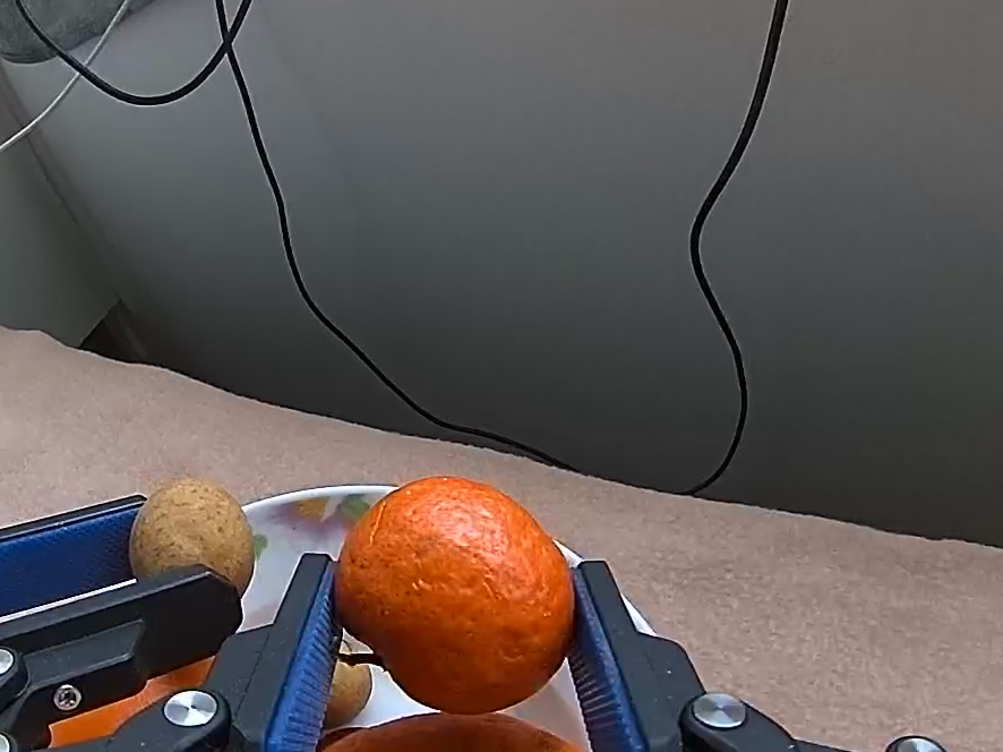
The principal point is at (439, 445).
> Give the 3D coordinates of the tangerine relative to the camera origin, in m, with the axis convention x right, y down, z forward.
0.001, 0.027, 0.097
